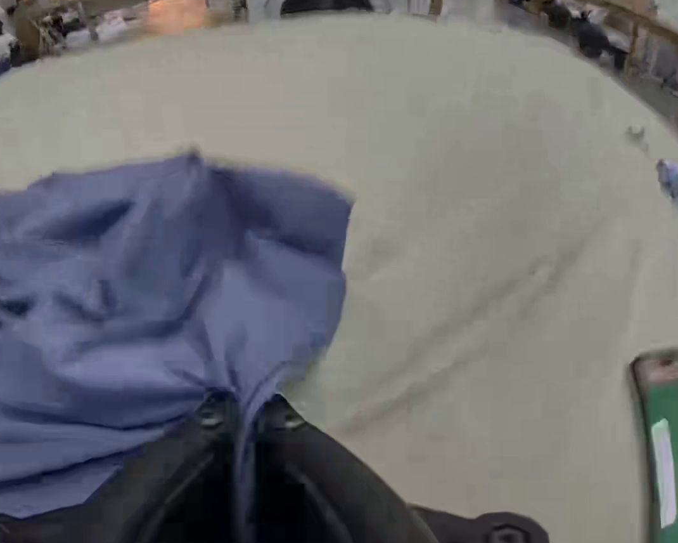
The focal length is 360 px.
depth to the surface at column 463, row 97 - 41.3 centimeters
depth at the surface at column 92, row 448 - 10.9 centimeters
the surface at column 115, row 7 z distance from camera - 101.6 centimeters
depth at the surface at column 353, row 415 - 17.6 centimeters
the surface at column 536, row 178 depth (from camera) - 31.2 centimeters
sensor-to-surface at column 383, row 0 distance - 102.4 centimeters
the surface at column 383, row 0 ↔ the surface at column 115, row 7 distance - 109.9 centimeters
